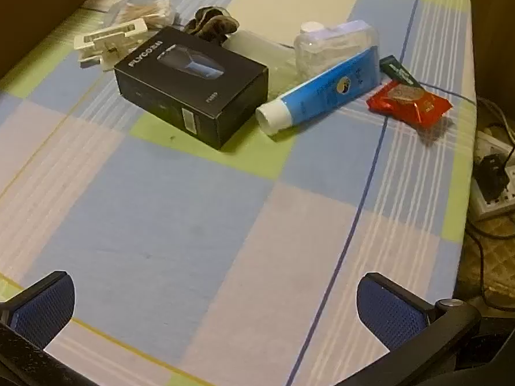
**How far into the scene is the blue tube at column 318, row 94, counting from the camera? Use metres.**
About 0.384 metres.

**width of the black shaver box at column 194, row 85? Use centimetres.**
About 9.3 centimetres.

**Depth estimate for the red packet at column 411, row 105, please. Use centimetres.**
About 37.0 centimetres.

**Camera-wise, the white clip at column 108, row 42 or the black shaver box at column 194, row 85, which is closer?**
The black shaver box.

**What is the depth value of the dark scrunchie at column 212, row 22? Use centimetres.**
About 42.4 centimetres.

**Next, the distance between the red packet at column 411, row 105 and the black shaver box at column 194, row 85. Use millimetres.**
About 203 millimetres.

